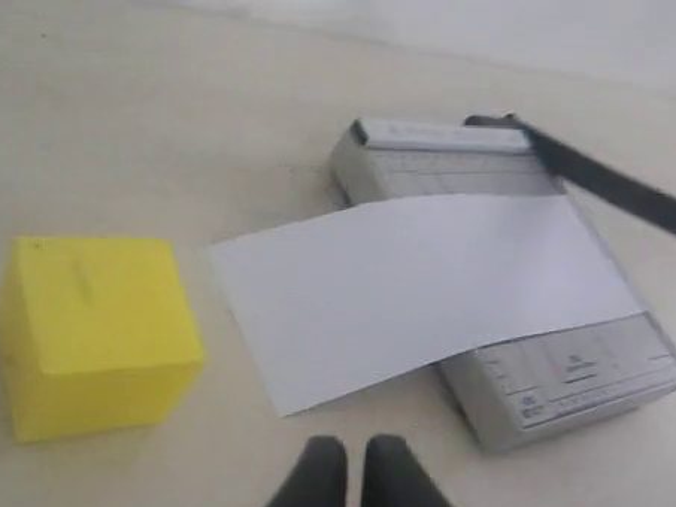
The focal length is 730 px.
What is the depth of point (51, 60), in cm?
43.0
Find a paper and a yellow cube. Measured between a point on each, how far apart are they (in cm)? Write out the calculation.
Paper: at (417, 291), depth ~ 41.9 cm
Yellow cube: at (96, 336), depth ~ 27.6 cm
Gap across the image ~ 13.2 cm
Depth gap = 41.9 - 27.6 = 14.3 cm
Total distance = sqrt(gap across the image**2 + depth gap**2) = sqrt(13.2**2 + 14.3**2) = 19.5 cm
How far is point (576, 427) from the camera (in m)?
0.465
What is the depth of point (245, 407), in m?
0.358
